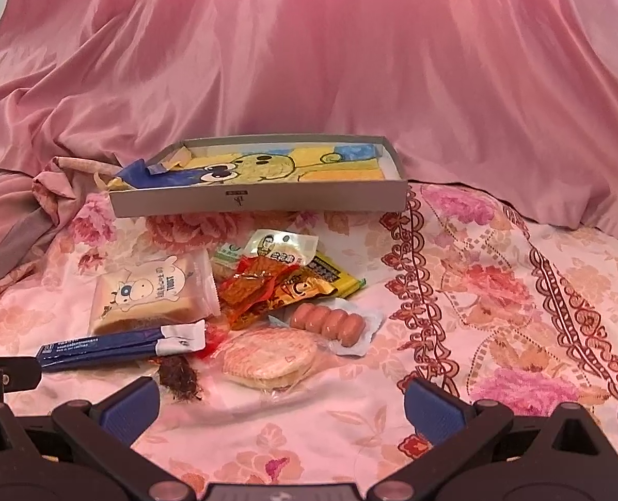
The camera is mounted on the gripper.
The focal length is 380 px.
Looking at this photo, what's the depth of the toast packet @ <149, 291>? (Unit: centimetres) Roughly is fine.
That's 35 centimetres.
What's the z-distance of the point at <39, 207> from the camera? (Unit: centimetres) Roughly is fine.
I'd estimate 48 centimetres.
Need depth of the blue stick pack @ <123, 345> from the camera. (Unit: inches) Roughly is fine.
11 inches.
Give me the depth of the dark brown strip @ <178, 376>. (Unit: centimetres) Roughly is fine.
I'd say 26 centimetres.
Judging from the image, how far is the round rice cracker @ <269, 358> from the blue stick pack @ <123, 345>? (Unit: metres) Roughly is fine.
Around 0.13 metres.
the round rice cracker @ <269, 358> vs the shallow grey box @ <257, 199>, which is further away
I think the shallow grey box.
